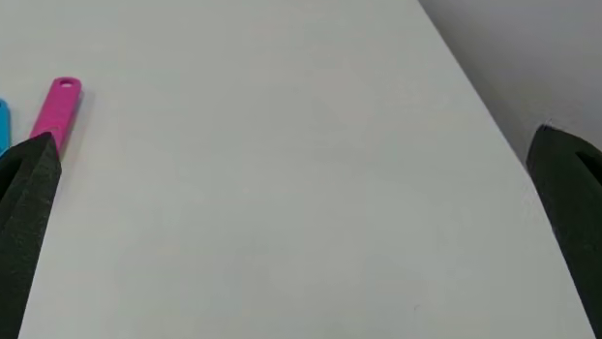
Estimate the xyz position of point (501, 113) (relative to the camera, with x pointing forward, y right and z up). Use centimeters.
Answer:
(62.3, 19.0, 5.3)

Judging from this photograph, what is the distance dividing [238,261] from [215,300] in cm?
3.0

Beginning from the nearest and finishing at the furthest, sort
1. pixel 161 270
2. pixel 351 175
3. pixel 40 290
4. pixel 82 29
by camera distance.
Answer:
pixel 40 290
pixel 161 270
pixel 351 175
pixel 82 29

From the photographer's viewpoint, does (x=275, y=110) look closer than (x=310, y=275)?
No

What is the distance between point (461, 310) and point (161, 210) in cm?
17.1

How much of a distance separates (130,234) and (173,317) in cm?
6.0

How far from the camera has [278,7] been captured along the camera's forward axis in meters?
0.63

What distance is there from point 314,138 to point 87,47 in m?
0.20

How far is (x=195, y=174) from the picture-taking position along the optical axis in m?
0.39

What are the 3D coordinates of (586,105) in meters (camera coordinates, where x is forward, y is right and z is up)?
(0.524, 0.226, 0.051)

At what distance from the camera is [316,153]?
0.43 meters

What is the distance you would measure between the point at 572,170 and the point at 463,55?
0.58 m

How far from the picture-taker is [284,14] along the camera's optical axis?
0.62 metres

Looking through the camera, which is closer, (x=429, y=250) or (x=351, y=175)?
(x=429, y=250)

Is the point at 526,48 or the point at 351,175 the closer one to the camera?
the point at 351,175

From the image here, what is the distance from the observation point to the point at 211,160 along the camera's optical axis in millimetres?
400

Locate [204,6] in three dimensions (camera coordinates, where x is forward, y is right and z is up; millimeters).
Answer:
(602, -94, 156)

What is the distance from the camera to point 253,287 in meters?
0.32

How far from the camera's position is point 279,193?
0.39 metres

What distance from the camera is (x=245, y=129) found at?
1.430 ft

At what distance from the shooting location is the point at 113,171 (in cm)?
37.3

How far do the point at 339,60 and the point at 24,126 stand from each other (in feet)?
0.89

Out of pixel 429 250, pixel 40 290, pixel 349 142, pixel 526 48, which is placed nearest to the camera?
pixel 40 290
